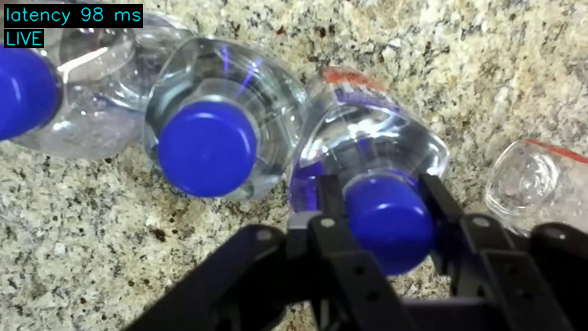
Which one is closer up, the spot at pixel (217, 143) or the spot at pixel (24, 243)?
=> The spot at pixel (217, 143).
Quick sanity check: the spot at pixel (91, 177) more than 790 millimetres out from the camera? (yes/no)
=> No.
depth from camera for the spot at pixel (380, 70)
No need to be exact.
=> Approximately 305 millimetres.
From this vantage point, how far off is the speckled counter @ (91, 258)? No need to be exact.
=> Approximately 340 millimetres.
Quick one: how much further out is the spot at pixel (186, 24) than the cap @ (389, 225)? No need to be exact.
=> Approximately 155 millimetres.
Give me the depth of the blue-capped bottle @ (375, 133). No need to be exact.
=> Approximately 170 millimetres.
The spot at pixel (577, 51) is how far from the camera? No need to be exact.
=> Approximately 304 millimetres.
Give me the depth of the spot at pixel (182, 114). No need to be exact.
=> Approximately 132 millimetres.
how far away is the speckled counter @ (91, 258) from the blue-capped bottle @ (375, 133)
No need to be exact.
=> Approximately 266 millimetres.
